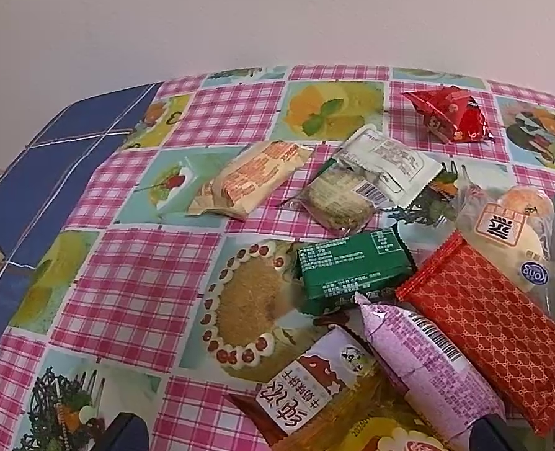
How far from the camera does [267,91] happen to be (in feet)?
1.492

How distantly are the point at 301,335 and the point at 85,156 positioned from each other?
0.395 m

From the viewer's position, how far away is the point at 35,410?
0.223 metres

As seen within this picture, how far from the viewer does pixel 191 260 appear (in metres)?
0.298

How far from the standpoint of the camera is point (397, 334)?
0.535ft

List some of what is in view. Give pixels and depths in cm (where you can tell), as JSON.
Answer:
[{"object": "orange-and-cream wrapped cake", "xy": [246, 179], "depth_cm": 30.0}, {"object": "barcode", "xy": [438, 340], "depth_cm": 15.9}, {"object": "small red crinkled packet", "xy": [451, 114], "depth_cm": 31.0}, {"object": "green rectangular packet", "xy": [351, 269], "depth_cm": 23.3}, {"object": "clear-wrapped greenish biscuit", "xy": [339, 195]}]

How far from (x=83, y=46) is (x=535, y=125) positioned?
2.220 ft

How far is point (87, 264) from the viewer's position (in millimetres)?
317

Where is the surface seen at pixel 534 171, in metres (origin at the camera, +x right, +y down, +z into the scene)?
(0.245, -0.066, 0.309)

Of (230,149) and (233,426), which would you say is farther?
(230,149)

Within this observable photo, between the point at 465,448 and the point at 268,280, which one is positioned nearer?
the point at 465,448

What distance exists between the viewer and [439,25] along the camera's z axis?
15.68 inches

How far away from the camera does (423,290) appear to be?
200 millimetres

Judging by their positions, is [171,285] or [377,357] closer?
[377,357]

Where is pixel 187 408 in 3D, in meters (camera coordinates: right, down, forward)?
(-0.058, 0.111, 0.212)

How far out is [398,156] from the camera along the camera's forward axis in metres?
0.315

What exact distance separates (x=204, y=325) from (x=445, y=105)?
27.9 centimetres

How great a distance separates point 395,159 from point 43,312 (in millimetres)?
335
